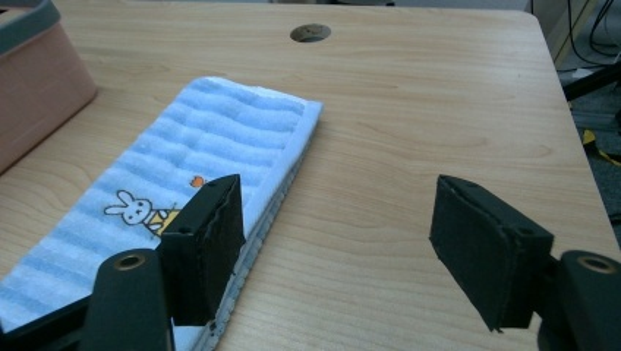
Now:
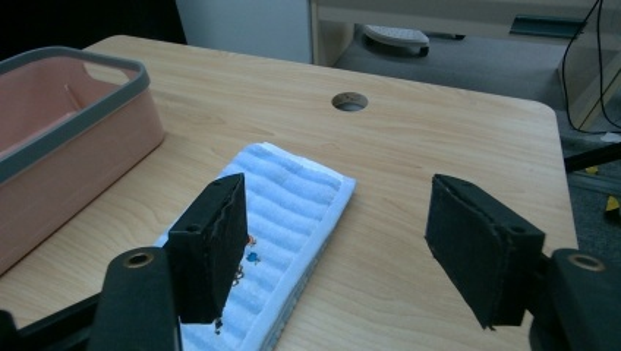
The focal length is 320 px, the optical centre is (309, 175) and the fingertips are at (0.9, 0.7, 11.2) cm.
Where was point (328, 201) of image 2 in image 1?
[291, 127]
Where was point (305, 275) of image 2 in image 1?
[268, 211]
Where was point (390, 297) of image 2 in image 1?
[375, 225]
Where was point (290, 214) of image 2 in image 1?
[247, 148]
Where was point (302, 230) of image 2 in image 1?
[262, 162]
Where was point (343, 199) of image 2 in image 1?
[308, 123]
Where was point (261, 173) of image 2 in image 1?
[209, 108]
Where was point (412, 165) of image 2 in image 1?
[387, 86]
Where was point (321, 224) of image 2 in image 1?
[284, 153]
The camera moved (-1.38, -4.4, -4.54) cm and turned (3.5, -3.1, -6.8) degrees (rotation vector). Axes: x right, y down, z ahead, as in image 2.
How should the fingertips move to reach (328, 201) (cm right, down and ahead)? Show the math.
Match in image 1: (291, 127)
Lens distortion: small
Without the rotation = (291, 127) rotated by (-3.5, 3.1, 6.8) degrees = (313, 146)
Disparity in y = 146 - 201 = -55 px
Pixels from centre = 146 - 175 = -29 px
Depth = (focal length * move down - pixels from centre * move ahead) / disparity = (320 * (-4.4) - (-29) * (-4.54)) / (-55) = (-1408 - 131.66) / (-55) = -1539.66 / (-55) = 28.0 cm
Right of the camera = (x - centre x) * depth / focal length = (328 - 309) * 28.0 / 320 = 1.7 cm
Down from the camera = (y - centre y) * depth / focal length = (201 - 175) * 28.0 / 320 = 2.3 cm
From the fingertips = (right, down, depth) - fingertips = (1.7, 2.3, 28.0) - (0.9, 0.7, 11.2) = (0.8, 1.6, 16.8) cm
Would closing now pinch that exact spot? no
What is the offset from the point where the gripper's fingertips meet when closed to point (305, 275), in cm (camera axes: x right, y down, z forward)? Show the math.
Match in image 1: (268, 211)
Lens distortion: small
Without the rotation = (268, 211) rotated by (-3.5, 3.1, 6.8) degrees = (280, 227)
Disparity in y = 227 - 275 = -48 px
Pixels from centre = 227 - 175 = 52 px
Depth = (focal length * move down - pixels from centre * move ahead) / disparity = (320 * (-4.4) - 52 * (-4.54)) / (-48) = (-1408 - (-236.08)) / (-48) = -1171.92 / (-48) = 24.4 cm
Right of the camera = (x - centre x) * depth / focal length = (305 - 309) * 24.4 / 320 = -0.3 cm
Down from the camera = (y - centre y) * depth / focal length = (275 - 175) * 24.4 / 320 = 7.6 cm
From the fingertips = (right, down, depth) - fingertips = (-0.3, 7.6, 24.4) - (0.9, 0.7, 11.2) = (-1.2, 6.9, 13.2) cm
Would closing now pinch that exact spot? no
